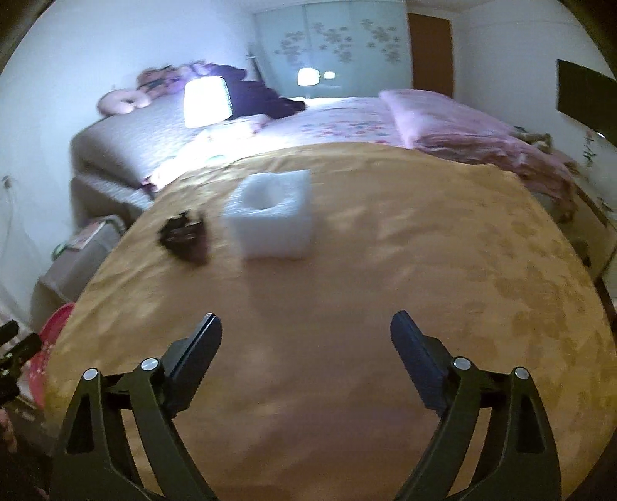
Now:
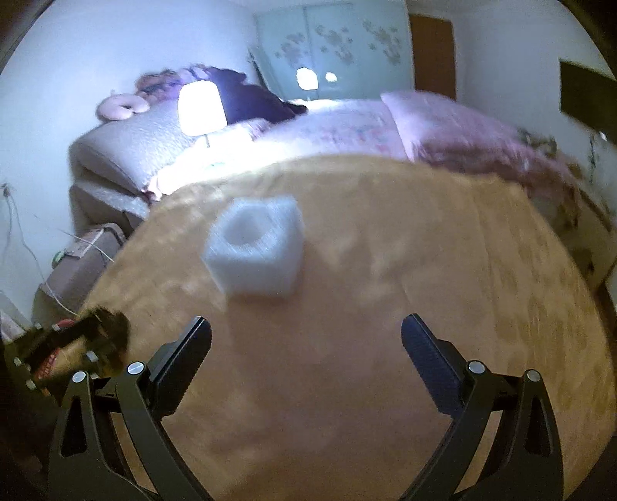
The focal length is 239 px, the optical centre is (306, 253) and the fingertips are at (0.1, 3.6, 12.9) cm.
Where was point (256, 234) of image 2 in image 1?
[273, 200]
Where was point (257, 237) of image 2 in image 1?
[274, 203]
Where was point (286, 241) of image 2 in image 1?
[301, 207]
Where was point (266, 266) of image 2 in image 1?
[285, 225]
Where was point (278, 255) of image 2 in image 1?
[294, 217]
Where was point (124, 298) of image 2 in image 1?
[135, 269]
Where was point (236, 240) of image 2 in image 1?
[255, 205]
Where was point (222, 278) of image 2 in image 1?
[242, 238]
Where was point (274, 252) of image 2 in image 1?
[291, 215]
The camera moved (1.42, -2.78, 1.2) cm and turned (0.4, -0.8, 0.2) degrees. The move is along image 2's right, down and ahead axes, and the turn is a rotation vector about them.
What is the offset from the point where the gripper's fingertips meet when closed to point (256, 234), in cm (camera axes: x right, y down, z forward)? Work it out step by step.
In image 1: (273, 200)
Lens distortion: small
Without the rotation = (273, 200) rotated by (-0.4, 0.8, -0.2) degrees = (276, 202)
Disparity in y = 202 - 234 = -32 px
Pixels from centre = 202 - 253 = -51 px
Depth = (focal length · move down - pixels from centre · move ahead) / disparity = (239 · (-2.78) - (-51) · 1.2) / (-32) = (-664.42 - (-61.2)) / (-32) = -603.22 / (-32) = 18.9 cm
Right of the camera = (x - centre x) · depth / focal length = (256 - 306) · 18.9 / 239 = -4.0 cm
Down from the camera = (y - centre y) · depth / focal length = (234 - 253) · 18.9 / 239 = -1.5 cm
Offset = (right, down, depth) - fingertips = (-4.0, -1.5, 18.9) - (0.1, 3.6, 12.9) = (-4.1, -5.1, 6.0) cm
Would the fingertips close on that exact spot? no
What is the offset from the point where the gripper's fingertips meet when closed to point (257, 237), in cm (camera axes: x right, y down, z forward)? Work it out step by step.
In image 1: (274, 203)
Lens distortion: small
Without the rotation = (274, 203) rotated by (-0.4, 0.8, -0.2) degrees = (277, 205)
Disparity in y = 205 - 237 = -32 px
Pixels from centre = 205 - 253 = -48 px
Depth = (focal length · move down - pixels from centre · move ahead) / disparity = (239 · (-2.78) - (-48) · 1.2) / (-32) = (-664.42 - (-57.6)) / (-32) = -606.82 / (-32) = 19.0 cm
Right of the camera = (x - centre x) · depth / focal length = (257 - 306) · 19.0 / 239 = -3.9 cm
Down from the camera = (y - centre y) · depth / focal length = (237 - 253) · 19.0 / 239 = -1.3 cm
Offset = (right, down, depth) - fingertips = (-3.9, -1.3, 19.0) - (0.1, 3.6, 12.9) = (-4.0, -4.9, 6.1) cm
Would the fingertips close on that exact spot? no
